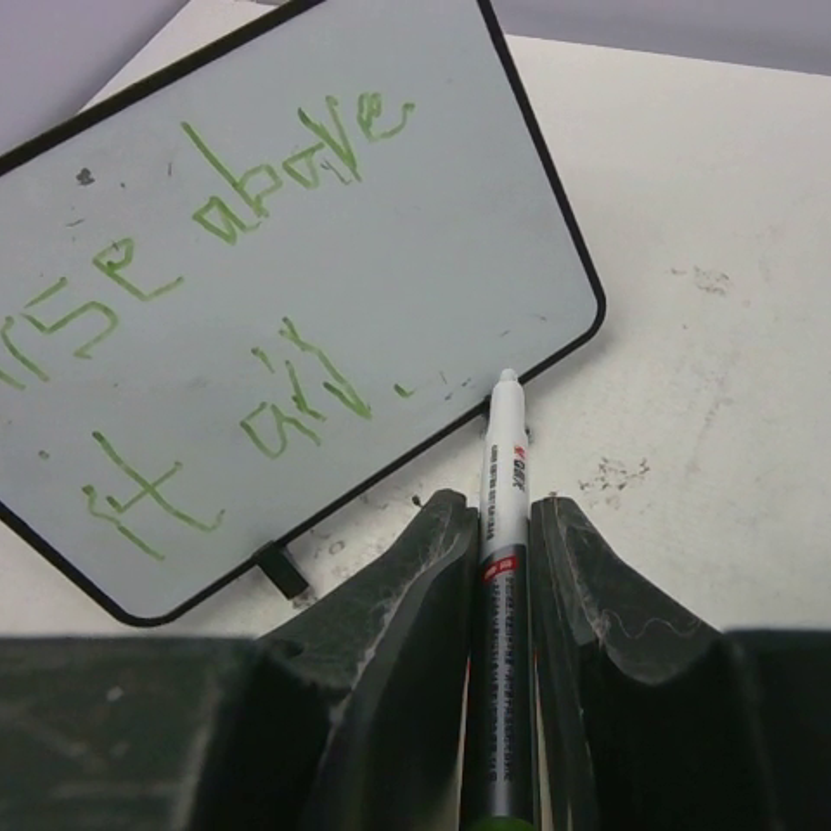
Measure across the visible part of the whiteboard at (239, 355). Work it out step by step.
Real size ≈ 20.8 cm
Opposite edges: (105, 103), (325, 514)
Apparent size = √((325 − 105)² + (514 − 103)²) = 466 px
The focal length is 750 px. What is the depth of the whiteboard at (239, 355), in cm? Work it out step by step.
Distance from the camera = focal length × real size ÷ apparent size = 750 × 20.8 ÷ 466 = 33.5 cm
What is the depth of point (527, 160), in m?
0.364
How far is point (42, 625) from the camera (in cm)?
41.0
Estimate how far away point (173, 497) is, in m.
0.352
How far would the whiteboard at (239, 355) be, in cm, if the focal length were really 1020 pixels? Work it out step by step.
Distance from the camera = focal length × real size ÷ apparent size = 1020 × 20.8 ÷ 466 = 45.5 cm
